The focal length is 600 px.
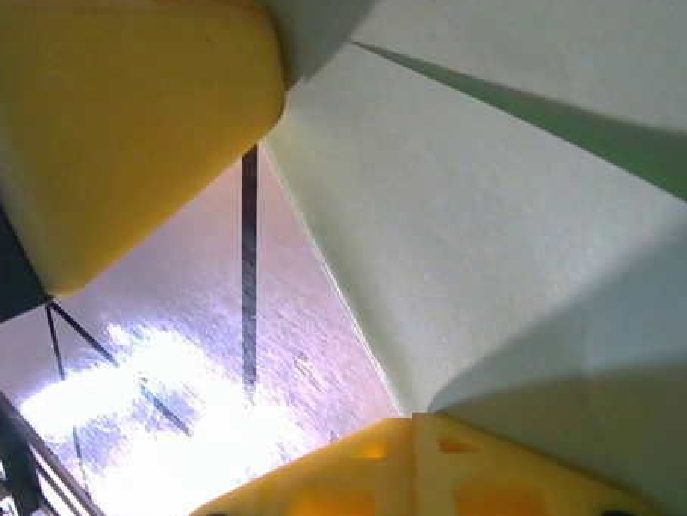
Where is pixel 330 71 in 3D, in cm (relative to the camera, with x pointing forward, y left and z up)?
(8.0, 0.2, 2.5)

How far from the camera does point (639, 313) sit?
0.062m

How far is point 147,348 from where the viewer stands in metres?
0.158

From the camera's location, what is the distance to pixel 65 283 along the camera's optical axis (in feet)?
0.235

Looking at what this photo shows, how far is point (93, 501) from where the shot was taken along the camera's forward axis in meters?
0.254

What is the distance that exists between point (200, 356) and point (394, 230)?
0.239ft

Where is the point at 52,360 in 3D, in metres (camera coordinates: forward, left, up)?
(0.222, 0.102, -0.036)

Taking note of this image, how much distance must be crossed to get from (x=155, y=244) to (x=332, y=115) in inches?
2.62

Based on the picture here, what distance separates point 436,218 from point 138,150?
0.037 metres

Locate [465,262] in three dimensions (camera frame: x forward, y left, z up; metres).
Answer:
(0.076, -0.016, -0.001)

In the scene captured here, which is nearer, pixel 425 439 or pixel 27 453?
pixel 425 439

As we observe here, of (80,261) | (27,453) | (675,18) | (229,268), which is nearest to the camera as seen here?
(675,18)

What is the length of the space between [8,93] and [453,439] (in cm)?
6.6

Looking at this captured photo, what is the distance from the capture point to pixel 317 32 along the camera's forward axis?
7.9 centimetres

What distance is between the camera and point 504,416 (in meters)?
0.080

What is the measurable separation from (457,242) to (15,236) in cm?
5.0

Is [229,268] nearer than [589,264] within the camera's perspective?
No

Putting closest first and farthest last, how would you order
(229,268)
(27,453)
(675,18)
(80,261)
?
(675,18), (80,261), (229,268), (27,453)

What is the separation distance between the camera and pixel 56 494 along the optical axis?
11.39 inches

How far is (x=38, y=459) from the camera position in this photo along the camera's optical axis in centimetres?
29.3

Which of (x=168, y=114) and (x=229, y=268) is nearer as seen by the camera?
(x=168, y=114)

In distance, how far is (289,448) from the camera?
0.126 m
